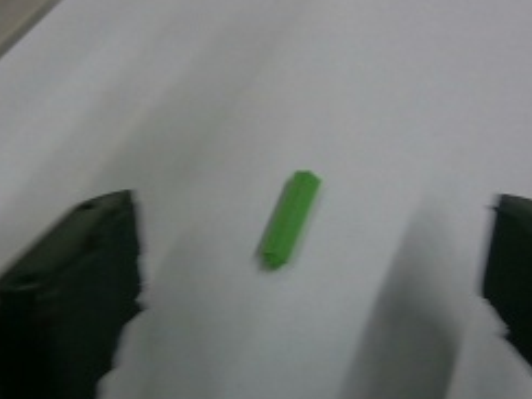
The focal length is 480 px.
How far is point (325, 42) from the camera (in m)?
0.144
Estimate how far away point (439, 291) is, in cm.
11.4
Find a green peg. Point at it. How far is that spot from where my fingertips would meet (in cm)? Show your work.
Where the fingertips would meet: at (308, 236), depth ≈ 11.4 cm
Green peg: at (286, 219), depth ≈ 11.4 cm
Forward = object depth - fingertip depth = 11.4 - 11.4 = 0.0 cm
Right of the fingertips ≈ -0.5 cm
Down from the fingertips ≈ -0.4 cm
Total distance = √(forward² + right² + down²) = √(0.0² + (-0.5)² + (-0.4)²) = 0.6 cm
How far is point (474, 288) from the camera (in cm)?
11.5
